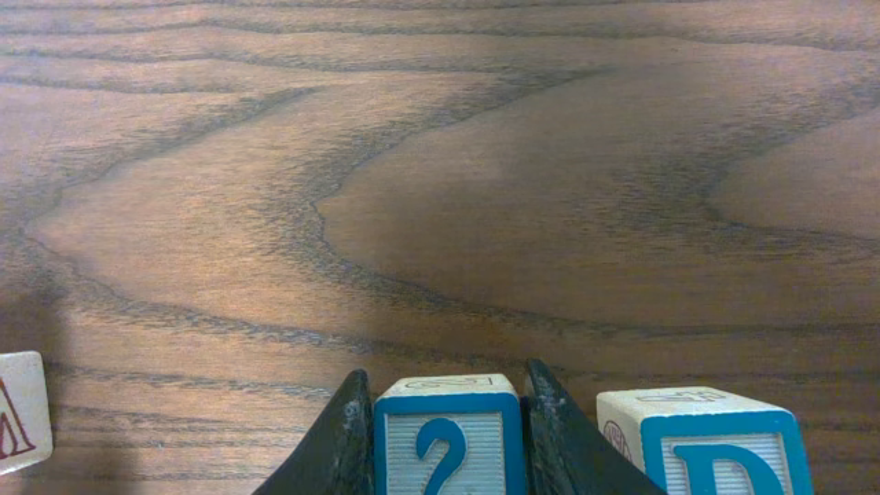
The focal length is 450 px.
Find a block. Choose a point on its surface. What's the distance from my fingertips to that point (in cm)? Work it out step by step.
Where the fingertips would meet: pixel (434, 409), depth ~ 9.5 cm
Block: pixel (447, 421), depth ~ 8.4 cm
Forward = object depth - fingertip depth = 8.4 - 9.5 = -1.1 cm
Right of the fingertips ~ 0.2 cm
Down from the fingertips ~ -0.2 cm
Straight-line distance = sqrt(forward**2 + right**2 + down**2) = sqrt((-1.1)**2 + 0.2**2 + (-0.2)**2) = 1.1 cm
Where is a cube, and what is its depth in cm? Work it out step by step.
Pixel: (25, 428)
Edges: (26, 352), (26, 466)
Size in pixels = 466 - 352 = 114 px
Real size ~ 3.0 cm
Depth = focal length * real size / size in pixels = 450 * 3.0 / 114 = 11.8 cm
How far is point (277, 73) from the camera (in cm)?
13.7
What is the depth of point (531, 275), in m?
0.12
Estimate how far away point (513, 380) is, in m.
0.12
